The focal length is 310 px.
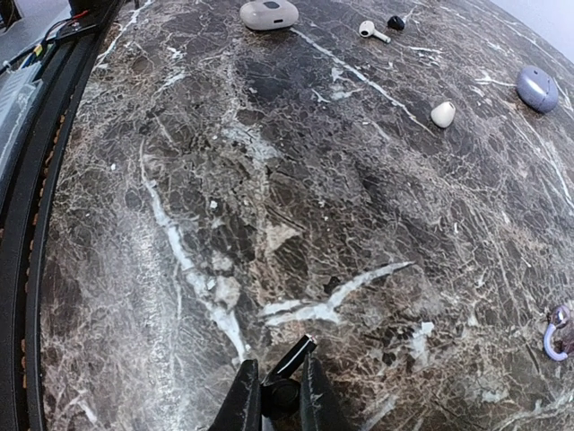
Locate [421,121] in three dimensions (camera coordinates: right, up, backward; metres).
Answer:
(0.096, 0.064, -0.186)

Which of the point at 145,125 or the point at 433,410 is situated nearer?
the point at 433,410

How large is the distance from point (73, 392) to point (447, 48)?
403 mm

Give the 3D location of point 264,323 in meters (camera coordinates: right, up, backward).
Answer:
(-0.006, -0.043, -0.119)

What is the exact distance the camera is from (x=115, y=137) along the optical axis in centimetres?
17.6

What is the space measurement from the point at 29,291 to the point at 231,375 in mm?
115

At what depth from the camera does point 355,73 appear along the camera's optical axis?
0.21 metres

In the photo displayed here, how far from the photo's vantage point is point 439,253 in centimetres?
13.5

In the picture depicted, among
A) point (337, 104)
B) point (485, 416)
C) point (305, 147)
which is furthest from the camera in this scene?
point (337, 104)

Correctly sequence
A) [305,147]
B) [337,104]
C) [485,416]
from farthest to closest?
[337,104]
[305,147]
[485,416]

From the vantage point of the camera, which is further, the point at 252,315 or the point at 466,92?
the point at 466,92

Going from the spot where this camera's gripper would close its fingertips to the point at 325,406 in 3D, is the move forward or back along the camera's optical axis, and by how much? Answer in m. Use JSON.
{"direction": "back", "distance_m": 0.030}

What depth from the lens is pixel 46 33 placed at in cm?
28.2

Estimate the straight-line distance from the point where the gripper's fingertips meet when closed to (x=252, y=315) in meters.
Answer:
0.03

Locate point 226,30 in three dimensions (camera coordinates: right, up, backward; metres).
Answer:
(-0.050, 0.180, -0.257)

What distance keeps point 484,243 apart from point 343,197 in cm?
8.2

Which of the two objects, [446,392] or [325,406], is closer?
[325,406]

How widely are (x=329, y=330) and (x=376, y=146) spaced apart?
4.28 inches

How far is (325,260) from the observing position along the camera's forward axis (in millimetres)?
133

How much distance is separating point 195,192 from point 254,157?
0.122 ft

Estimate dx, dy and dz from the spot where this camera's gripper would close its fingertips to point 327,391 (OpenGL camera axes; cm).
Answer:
(1.2, 0.7, 2.4)

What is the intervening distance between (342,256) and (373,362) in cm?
4.8

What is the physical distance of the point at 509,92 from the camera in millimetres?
220

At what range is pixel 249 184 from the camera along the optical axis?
15.5 cm

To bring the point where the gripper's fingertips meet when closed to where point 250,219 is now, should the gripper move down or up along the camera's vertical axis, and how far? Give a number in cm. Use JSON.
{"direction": "up", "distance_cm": 5.0}

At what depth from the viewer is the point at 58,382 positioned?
9.9cm

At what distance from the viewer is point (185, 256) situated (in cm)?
13.4
